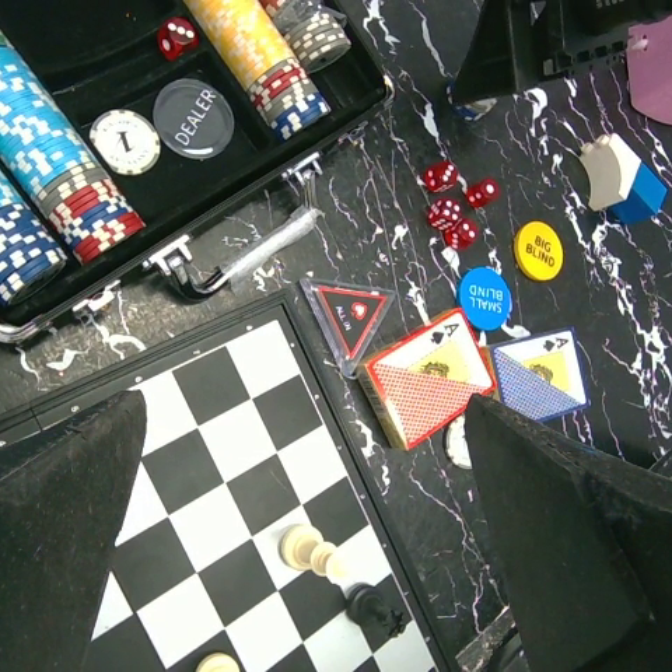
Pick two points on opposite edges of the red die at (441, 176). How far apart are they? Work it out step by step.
True span ≈ 2.5 cm
Endpoints: (425, 182), (457, 171)
Apparent span = √((457 - 425)² + (182 - 171)²) = 34 px
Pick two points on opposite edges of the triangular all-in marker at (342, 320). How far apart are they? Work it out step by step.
True span ≈ 5.3 cm
Endpoints: (337, 361), (348, 285)
Apparent span = √((348 - 337)² + (361 - 285)²) = 77 px
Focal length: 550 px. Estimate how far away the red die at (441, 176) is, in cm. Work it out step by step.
Distance = focal length · true span / apparent span = 550 · 2.5 / 34 = 40.4 cm
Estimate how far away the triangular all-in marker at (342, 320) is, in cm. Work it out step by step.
Distance = focal length · true span / apparent span = 550 · 5.3 / 77 = 37.9 cm
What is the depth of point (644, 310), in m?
0.512
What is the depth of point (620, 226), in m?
0.512
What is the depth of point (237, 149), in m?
0.354
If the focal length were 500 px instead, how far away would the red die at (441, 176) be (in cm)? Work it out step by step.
Distance = focal length · true span / apparent span = 500 · 2.5 / 34 = 36.8 cm
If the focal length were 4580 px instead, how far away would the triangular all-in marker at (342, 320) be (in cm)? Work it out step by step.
Distance = focal length · true span / apparent span = 4580 · 5.3 / 77 = 315.2 cm
